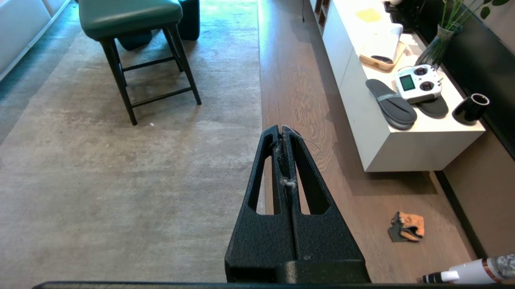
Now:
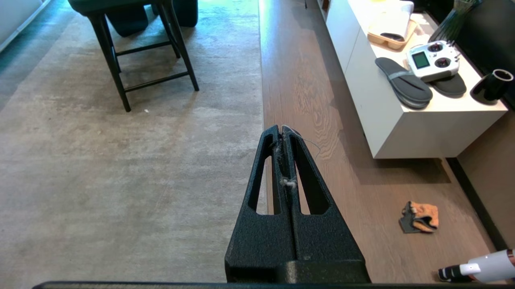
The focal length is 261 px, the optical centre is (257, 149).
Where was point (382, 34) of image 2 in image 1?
[372, 57]
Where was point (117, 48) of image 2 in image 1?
[123, 62]
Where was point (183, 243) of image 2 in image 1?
[188, 251]
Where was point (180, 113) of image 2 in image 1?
[184, 126]
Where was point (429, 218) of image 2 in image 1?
[416, 228]
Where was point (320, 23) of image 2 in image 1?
[317, 36]
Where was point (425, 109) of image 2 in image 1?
[410, 129]
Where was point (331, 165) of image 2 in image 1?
[325, 177]
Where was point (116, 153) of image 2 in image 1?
[124, 165]
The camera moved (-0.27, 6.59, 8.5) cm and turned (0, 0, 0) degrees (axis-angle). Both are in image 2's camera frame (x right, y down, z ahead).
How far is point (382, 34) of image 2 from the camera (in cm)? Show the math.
Same point in image 1: (372, 57)
Lens distortion: small
Without the rotation = (372, 57) rotated by (0, 0, 0) degrees = (372, 57)
Disparity in y = 57 - 34 = 23 px
Pixels from centre = 57 - 149 = -92 px
Depth = (focal length × move down - pixels from centre × move ahead) / disparity = (261 × 6.59 - (-92) × 8.5) / 23 = (1719.99 - (-782)) / 23 = 2501.99 / 23 = 108.8 cm
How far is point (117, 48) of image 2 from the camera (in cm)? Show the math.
Same point in image 1: (123, 62)
Lens distortion: small
Without the rotation = (123, 62) rotated by (0, 0, 0) degrees = (123, 62)
Disparity in y = 62 - 48 = 14 px
Pixels from centre = 62 - 149 = -87 px
Depth = (focal length × move down - pixels from centre × move ahead) / disparity = (261 × 6.59 - (-87) × 8.5) / 14 = (1719.99 - (-739.5)) / 14 = 2459.49 / 14 = 175.7 cm
